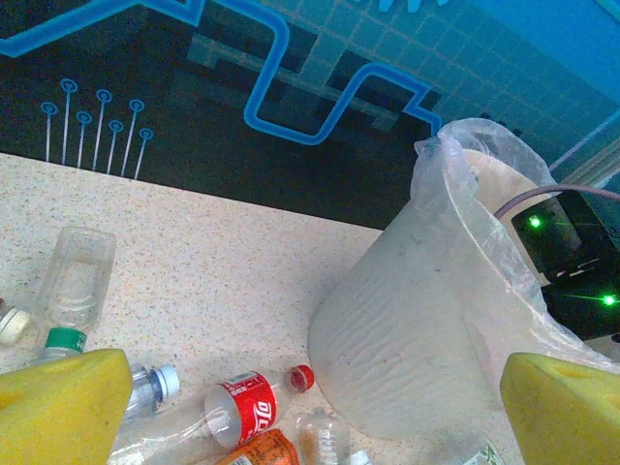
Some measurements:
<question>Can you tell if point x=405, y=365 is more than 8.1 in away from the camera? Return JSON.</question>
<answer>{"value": true}</answer>
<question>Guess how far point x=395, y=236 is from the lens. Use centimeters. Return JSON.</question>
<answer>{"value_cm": 38}</answer>
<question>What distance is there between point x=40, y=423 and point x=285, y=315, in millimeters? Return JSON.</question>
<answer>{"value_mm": 477}</answer>
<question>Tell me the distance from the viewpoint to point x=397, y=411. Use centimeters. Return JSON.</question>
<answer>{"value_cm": 41}</answer>
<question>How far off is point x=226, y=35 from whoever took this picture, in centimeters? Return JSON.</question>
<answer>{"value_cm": 43}</answer>
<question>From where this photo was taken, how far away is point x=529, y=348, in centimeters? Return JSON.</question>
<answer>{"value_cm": 28}</answer>
